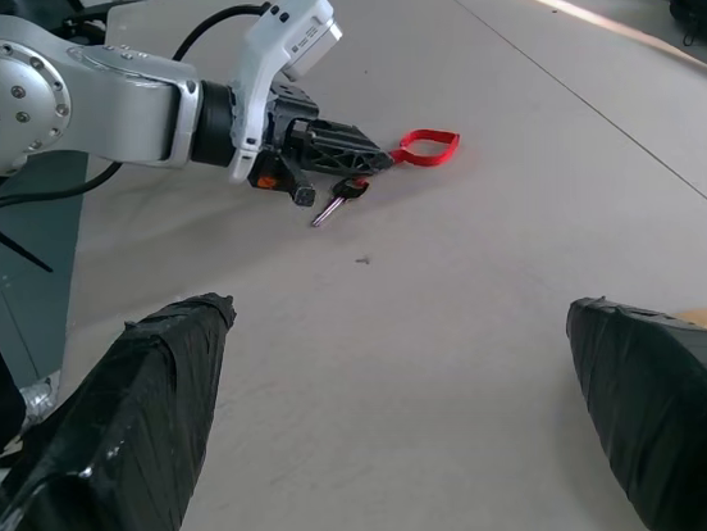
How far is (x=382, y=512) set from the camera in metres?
0.21

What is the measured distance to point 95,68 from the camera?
24.7 cm

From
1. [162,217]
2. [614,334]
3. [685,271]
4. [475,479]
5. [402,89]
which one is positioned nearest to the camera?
[614,334]

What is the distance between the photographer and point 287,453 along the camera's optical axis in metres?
0.23

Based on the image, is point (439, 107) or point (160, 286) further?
point (439, 107)

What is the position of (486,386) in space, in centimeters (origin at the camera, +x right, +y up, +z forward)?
(6.3, -5.8, 24.0)

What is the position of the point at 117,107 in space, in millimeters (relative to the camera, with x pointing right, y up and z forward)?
(-122, 82, 258)

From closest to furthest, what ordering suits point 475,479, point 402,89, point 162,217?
point 475,479 → point 162,217 → point 402,89

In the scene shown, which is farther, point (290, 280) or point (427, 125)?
point (427, 125)

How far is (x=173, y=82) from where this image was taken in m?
0.27

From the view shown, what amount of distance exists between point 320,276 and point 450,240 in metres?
0.08

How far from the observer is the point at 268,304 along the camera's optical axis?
11.46 inches

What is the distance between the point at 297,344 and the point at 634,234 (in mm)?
205

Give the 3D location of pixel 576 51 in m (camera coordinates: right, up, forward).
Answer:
(0.195, 0.187, 0.444)

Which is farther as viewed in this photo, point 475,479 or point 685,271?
point 685,271

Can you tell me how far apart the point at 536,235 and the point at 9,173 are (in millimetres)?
293

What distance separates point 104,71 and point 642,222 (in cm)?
30.9

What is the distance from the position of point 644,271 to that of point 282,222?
0.712 ft

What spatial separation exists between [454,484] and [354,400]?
5.9cm

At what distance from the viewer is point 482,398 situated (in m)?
0.24

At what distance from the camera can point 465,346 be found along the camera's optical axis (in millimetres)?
257

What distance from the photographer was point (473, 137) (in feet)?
1.24

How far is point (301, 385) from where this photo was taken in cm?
25.3
